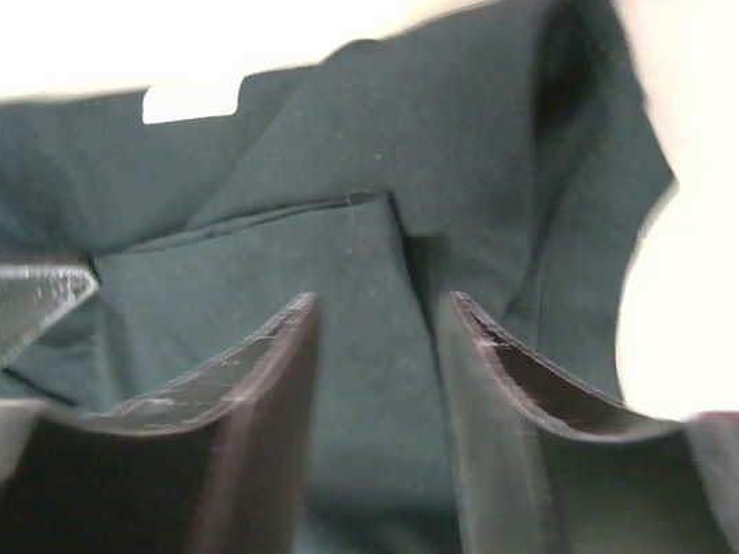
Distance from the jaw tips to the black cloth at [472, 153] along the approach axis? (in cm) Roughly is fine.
4 centimeters
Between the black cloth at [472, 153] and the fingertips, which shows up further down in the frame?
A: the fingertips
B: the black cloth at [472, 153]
A
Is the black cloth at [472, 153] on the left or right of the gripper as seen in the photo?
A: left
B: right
B
